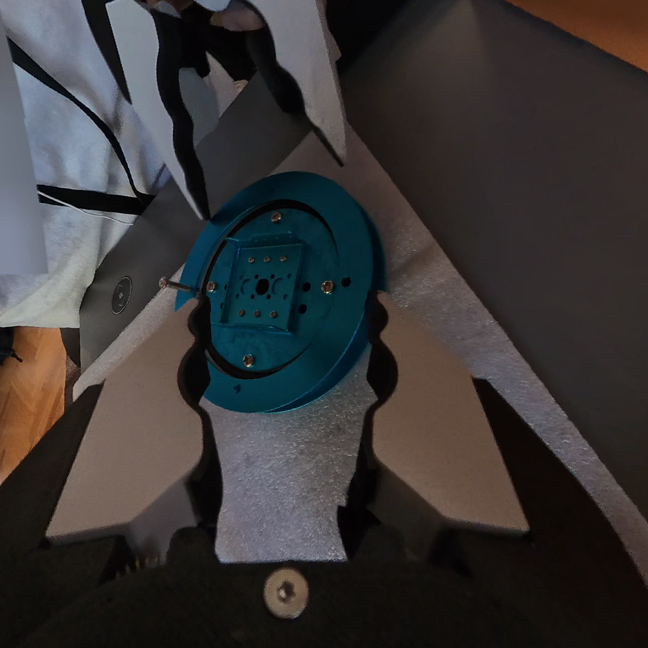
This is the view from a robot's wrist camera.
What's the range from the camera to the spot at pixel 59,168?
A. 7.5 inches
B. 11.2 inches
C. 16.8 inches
B. 11.2 inches
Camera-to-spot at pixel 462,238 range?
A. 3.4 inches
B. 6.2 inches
B. 6.2 inches
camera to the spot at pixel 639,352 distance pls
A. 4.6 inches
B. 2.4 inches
A. 4.6 inches
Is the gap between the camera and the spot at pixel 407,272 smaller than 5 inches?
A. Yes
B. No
B. No
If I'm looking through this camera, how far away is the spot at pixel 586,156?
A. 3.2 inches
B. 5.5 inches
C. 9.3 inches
B. 5.5 inches
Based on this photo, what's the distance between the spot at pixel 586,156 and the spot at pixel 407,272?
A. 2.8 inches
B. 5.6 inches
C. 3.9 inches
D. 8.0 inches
A. 2.8 inches
